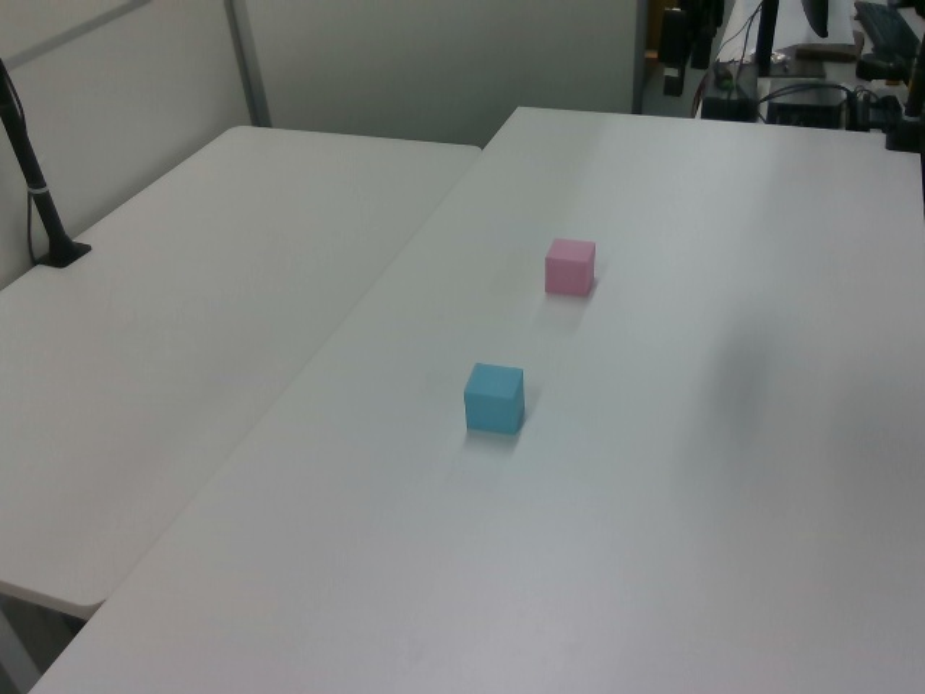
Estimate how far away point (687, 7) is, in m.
0.988
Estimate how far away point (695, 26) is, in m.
1.001
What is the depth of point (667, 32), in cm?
98.1
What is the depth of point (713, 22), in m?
1.041
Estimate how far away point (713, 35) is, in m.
1.071
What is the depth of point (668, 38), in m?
0.983
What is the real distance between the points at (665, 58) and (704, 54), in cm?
12.1
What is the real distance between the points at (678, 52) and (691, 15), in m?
0.046
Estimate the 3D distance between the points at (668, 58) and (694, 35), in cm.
4.2
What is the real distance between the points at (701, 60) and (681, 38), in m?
0.132
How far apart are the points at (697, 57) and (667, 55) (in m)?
0.120
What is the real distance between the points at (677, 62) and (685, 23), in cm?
4.2
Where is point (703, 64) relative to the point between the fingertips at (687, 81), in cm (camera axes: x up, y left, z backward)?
2.8, -2.6, -2.2
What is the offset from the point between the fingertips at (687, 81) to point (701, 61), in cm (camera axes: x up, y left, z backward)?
3.2, -2.3, -2.1
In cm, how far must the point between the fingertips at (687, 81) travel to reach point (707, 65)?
4.5
